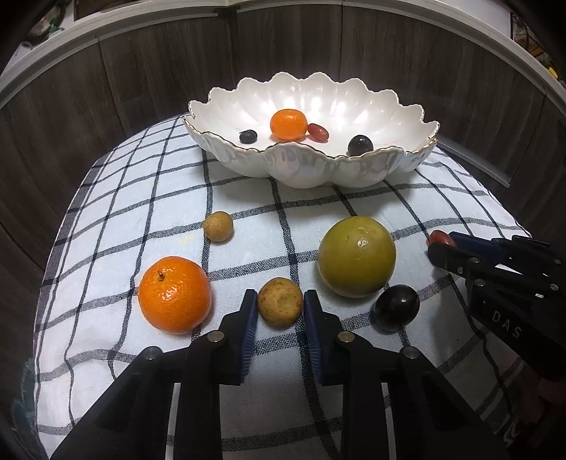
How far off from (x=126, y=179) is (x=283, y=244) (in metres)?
0.230

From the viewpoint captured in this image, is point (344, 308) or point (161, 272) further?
point (344, 308)

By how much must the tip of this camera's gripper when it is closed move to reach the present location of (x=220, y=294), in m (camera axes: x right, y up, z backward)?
(-0.039, 0.000, -0.004)

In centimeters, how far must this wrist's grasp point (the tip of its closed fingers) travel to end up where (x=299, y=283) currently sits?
1.6

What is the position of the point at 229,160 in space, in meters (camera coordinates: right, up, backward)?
(-0.039, 0.061, -0.155)

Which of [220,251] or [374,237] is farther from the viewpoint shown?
[220,251]

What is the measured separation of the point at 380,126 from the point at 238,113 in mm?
203

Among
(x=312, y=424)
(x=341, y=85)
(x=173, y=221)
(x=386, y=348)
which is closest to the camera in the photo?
(x=312, y=424)

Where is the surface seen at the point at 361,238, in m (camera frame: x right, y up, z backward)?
(0.042, 0.001, -0.108)

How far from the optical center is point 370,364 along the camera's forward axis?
0.200 feet

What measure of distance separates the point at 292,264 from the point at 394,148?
0.341 ft

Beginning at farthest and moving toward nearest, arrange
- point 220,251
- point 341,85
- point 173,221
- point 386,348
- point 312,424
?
point 341,85 > point 173,221 > point 220,251 > point 386,348 > point 312,424

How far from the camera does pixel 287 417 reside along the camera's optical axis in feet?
0.282

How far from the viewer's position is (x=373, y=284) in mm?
108

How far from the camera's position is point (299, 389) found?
0.096m

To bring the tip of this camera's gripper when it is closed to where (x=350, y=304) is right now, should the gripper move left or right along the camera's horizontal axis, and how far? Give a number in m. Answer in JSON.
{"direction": "right", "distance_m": 0.044}

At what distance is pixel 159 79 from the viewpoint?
39.6 centimetres

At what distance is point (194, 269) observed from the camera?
0.116 m

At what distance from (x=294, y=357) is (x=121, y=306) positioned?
128 mm

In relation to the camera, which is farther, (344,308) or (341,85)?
(341,85)

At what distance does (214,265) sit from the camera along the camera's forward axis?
149mm

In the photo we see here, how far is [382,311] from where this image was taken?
0.107 meters

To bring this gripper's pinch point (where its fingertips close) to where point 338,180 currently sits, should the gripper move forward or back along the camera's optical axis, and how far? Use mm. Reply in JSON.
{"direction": "forward", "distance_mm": 24}

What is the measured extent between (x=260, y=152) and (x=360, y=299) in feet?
0.374

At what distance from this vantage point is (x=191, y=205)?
18.9 centimetres

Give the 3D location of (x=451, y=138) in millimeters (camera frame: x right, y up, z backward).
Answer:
(471, 279, -406)

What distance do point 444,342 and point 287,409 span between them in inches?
4.25
